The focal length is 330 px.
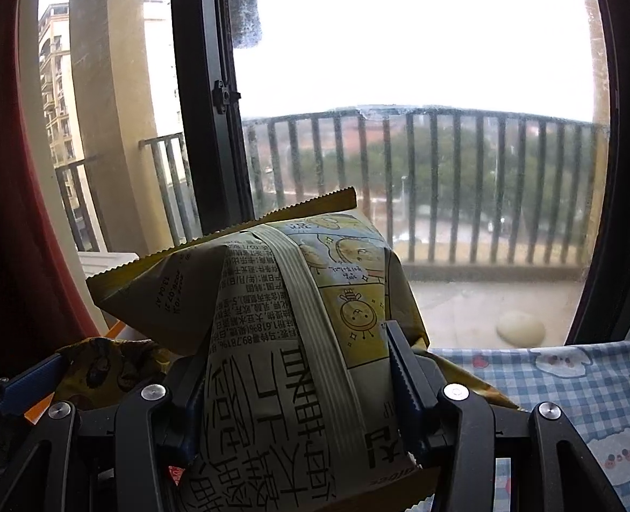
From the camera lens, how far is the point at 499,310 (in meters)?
0.62

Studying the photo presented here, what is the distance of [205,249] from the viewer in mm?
103

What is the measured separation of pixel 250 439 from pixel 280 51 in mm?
586

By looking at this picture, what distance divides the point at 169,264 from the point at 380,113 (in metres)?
0.50

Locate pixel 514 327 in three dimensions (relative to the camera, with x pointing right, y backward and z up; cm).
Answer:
(43.7, -62.0, -15.9)

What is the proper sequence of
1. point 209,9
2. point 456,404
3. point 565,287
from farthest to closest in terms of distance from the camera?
point 565,287
point 209,9
point 456,404

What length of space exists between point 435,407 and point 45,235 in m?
0.78

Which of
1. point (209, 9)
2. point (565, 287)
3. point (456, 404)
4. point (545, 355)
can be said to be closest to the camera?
point (456, 404)

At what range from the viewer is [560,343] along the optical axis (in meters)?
0.61

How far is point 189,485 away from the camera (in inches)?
2.47

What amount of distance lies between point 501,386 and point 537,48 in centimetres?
53.1

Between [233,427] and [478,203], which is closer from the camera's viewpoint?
[233,427]

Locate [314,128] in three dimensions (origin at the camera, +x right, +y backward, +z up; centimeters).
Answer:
(0.0, -55.0, 22.4)

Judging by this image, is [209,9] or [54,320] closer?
[209,9]

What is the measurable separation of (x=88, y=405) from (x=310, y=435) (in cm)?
11.8

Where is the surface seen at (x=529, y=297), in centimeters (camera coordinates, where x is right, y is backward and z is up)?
(45.0, -58.7, -9.1)

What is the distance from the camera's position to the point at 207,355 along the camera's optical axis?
9.0 centimetres

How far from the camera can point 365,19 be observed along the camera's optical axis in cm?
43.9

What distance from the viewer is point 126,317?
0.12 meters

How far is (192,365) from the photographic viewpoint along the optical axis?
0.09 m

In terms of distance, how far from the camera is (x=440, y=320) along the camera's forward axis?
0.66 m

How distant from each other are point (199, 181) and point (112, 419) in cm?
55.0

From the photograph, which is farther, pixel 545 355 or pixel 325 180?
pixel 325 180
